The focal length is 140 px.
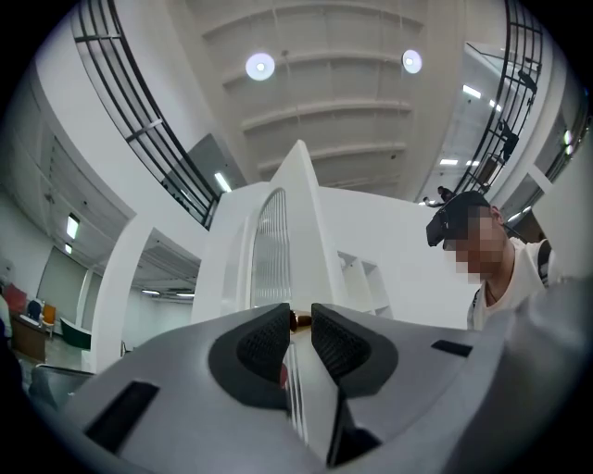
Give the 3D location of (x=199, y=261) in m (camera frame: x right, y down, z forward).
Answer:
(-1.295, 0.352, 1.610)

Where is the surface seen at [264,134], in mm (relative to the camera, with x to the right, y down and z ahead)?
(-1009, -3050, 3652)

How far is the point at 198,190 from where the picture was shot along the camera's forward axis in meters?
2.067

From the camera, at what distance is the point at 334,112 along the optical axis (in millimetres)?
3229

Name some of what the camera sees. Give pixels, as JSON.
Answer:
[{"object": "small brass knob", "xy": [295, 322]}]

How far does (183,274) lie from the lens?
1.997 meters

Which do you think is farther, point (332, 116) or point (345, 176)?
point (345, 176)

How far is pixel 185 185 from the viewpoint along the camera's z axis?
1.763m

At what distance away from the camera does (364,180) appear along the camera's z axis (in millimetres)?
5068

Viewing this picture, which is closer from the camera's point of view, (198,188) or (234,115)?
(198,188)

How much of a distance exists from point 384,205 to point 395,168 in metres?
4.782

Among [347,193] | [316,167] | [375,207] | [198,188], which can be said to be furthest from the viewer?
[316,167]

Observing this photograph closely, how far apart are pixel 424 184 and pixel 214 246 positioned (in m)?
5.906

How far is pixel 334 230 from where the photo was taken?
4.509 feet

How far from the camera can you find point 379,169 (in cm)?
465.6

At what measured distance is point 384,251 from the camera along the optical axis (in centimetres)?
111.4

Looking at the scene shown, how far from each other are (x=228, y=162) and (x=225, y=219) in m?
2.154

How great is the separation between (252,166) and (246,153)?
0.460m
